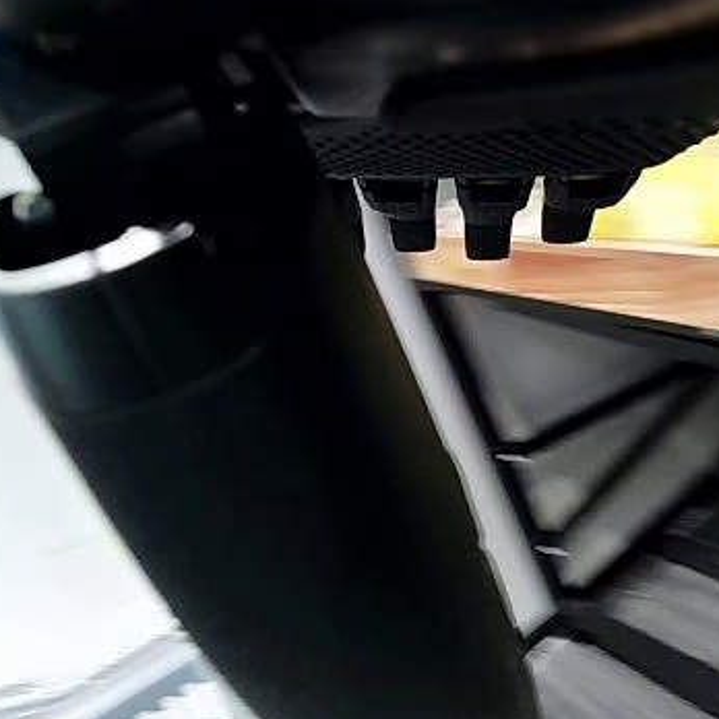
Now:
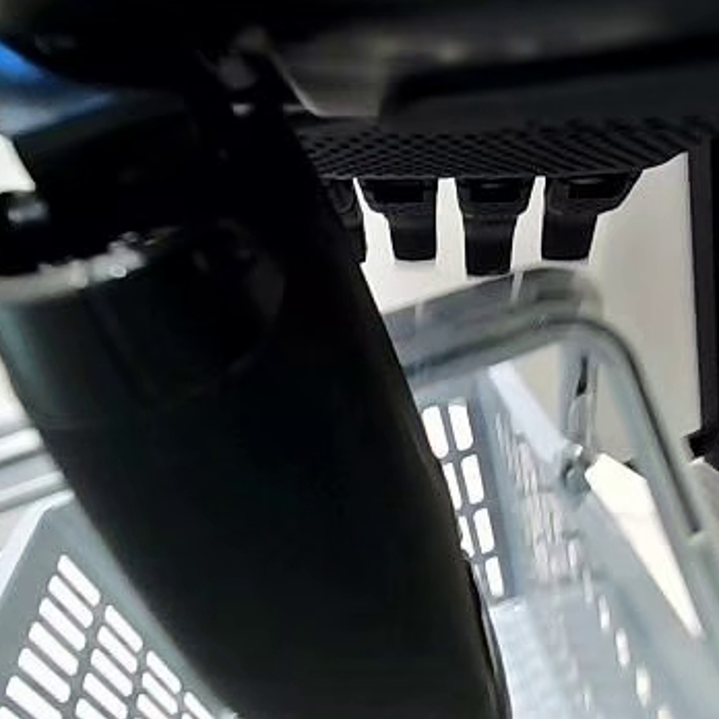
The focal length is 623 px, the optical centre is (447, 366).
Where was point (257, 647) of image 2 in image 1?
on the gripper
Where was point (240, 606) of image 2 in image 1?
on the gripper
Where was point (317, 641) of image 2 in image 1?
on the gripper
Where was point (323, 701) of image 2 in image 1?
on the gripper
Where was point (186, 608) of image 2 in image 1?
on the gripper
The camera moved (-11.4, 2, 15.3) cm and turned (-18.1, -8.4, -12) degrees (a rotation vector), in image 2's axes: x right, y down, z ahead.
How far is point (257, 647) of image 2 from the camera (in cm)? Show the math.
Same point in image 1: it moves with the camera, so can't triangulate
Depth by eye ~ 6.9 cm
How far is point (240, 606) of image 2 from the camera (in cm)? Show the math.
Same point in image 1: it moves with the camera, so can't triangulate
Depth by eye ~ 6.6 cm
